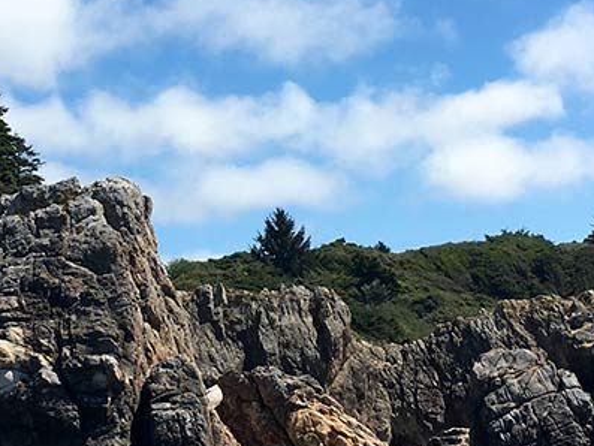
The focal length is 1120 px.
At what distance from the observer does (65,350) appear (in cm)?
2097

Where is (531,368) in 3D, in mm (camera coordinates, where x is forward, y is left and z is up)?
(23833, -4811, -3029)

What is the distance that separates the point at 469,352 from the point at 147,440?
71.7 ft

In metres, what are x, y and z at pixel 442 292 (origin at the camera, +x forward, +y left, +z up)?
(67.98, -8.50, -4.16)

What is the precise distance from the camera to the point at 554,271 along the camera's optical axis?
7505cm

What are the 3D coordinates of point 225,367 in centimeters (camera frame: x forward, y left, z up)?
(3980, 260, -513)

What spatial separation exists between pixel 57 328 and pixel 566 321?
13.4 m

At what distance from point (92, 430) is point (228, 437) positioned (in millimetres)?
2827

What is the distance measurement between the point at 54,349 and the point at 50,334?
380 millimetres

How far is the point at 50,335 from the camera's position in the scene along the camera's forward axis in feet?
69.5

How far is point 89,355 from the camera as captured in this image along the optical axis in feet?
68.4

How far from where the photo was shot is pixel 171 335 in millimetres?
24484

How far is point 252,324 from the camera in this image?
1625 inches

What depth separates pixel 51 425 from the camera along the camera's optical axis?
66.1ft

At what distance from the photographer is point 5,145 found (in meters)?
63.0

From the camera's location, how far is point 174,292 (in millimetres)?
27804
